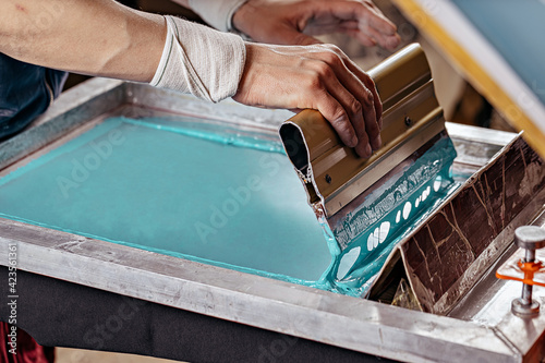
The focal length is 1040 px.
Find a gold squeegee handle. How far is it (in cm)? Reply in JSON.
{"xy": [396, 130], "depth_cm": 99.6}
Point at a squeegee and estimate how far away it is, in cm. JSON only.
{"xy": [379, 177], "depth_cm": 96.2}
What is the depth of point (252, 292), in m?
0.809
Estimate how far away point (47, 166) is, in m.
1.127
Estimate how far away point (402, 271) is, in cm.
81.8
